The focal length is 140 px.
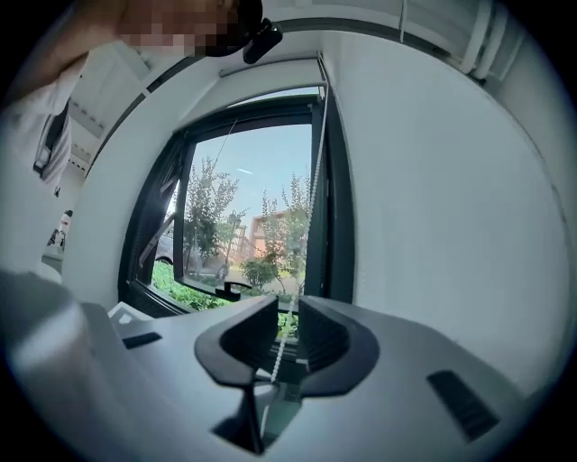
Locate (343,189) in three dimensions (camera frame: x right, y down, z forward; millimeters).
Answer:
(107, -73, 246)

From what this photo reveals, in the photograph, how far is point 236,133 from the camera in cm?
55.2

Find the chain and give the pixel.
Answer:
(315, 180)

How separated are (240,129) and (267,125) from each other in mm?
135

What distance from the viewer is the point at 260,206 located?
1.685 feet

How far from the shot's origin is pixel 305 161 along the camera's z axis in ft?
1.595

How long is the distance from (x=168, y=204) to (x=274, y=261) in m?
0.592

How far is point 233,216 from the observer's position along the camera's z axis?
1.753ft

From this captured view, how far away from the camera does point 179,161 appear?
0.546m

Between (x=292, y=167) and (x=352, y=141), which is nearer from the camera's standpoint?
(x=352, y=141)

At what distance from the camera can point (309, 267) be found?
24.9cm

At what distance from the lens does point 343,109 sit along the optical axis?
0.283 m

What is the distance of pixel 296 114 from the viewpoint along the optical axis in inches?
17.06

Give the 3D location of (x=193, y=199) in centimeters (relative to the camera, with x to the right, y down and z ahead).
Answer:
(-46.8, -13.7, 58.3)

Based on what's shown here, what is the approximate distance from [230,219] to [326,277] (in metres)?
0.446

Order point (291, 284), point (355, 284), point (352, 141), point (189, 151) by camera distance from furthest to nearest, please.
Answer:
point (189, 151) → point (291, 284) → point (352, 141) → point (355, 284)

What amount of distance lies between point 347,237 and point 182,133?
0.867 m

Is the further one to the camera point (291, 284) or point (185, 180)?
point (185, 180)
